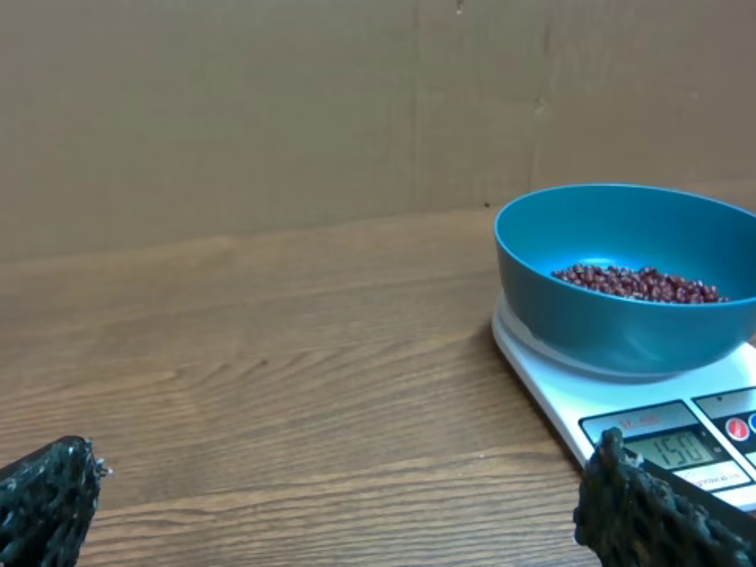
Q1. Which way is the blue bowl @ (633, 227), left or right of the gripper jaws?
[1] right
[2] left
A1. [1]

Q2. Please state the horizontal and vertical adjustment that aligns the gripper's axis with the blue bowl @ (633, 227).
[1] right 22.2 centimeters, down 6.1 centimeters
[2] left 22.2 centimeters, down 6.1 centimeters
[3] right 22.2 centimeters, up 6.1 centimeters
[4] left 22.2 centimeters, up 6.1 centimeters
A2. [1]

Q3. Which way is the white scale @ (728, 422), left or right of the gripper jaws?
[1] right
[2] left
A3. [1]

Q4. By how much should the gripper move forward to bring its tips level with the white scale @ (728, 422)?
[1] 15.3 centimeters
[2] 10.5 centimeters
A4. [1]

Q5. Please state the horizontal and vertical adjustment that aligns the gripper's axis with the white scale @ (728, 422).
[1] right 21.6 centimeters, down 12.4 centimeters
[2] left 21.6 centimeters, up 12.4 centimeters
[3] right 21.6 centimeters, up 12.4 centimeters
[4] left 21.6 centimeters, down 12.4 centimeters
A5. [1]

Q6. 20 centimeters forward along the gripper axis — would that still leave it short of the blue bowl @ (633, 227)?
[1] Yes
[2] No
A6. [1]

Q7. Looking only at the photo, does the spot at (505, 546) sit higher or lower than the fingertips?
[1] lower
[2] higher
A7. [1]

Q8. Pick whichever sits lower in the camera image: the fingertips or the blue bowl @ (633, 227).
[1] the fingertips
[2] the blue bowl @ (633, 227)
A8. [1]

